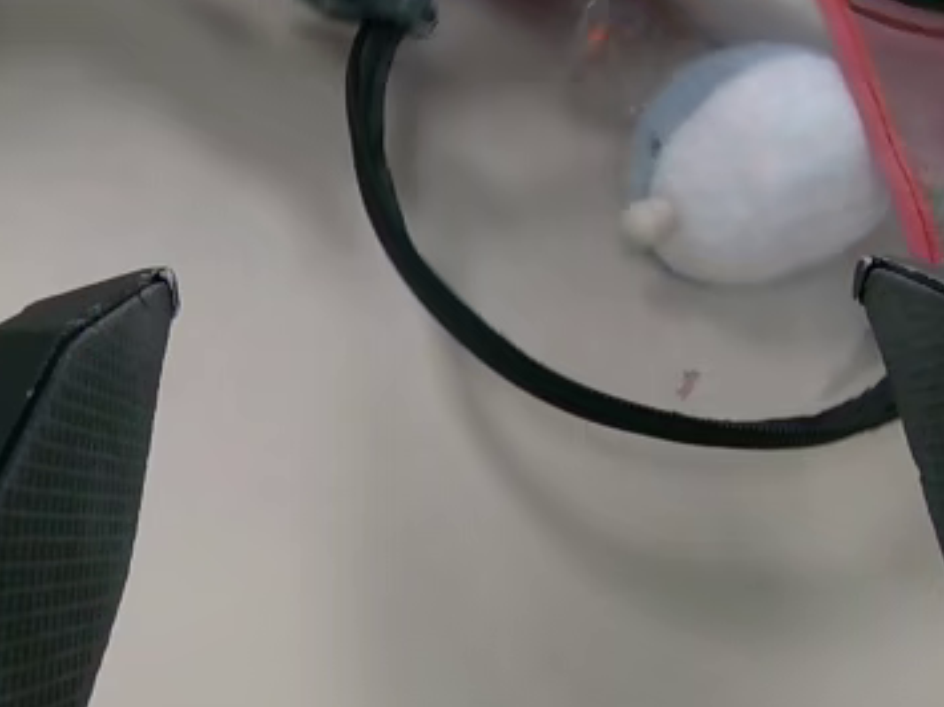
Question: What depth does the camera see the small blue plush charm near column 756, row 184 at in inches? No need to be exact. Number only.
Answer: 12

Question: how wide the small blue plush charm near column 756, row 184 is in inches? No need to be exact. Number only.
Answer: 3

